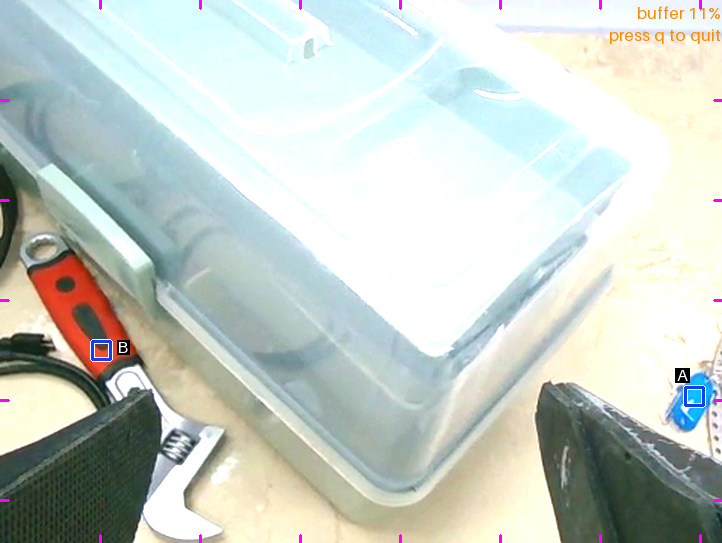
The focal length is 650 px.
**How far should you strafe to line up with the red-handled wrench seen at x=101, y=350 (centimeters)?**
17.9 cm left, approximately.

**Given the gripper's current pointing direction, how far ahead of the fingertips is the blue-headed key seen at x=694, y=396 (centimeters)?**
17.1 cm more.

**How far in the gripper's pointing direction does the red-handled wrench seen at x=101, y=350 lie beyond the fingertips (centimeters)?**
16.4 cm ahead.

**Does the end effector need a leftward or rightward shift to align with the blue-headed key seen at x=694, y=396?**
Looks like right.

